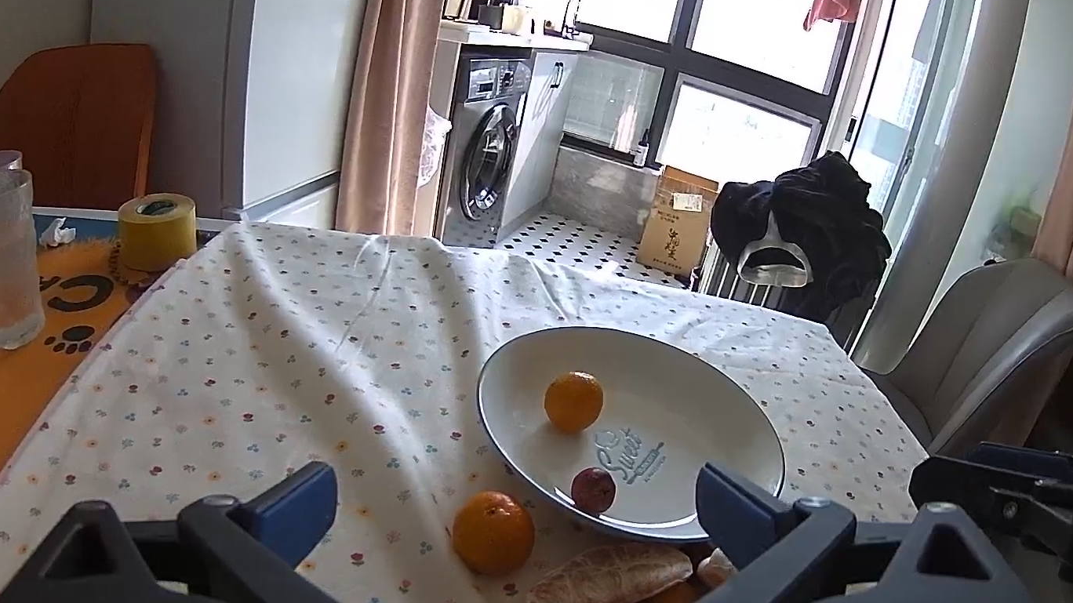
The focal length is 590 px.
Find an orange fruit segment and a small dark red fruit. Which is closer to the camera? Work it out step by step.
Orange fruit segment: pixel (492, 530), depth: about 27.8 cm
Small dark red fruit: pixel (593, 491), depth: about 32.5 cm
Depths: 27.8 < 32.5
Answer: orange fruit segment
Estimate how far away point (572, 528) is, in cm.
32.6
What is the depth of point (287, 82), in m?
0.98
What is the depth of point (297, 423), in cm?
35.1
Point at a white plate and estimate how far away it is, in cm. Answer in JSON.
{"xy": [671, 416], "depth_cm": 42.5}
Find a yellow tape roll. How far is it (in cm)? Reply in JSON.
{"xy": [153, 225], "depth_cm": 45.4}
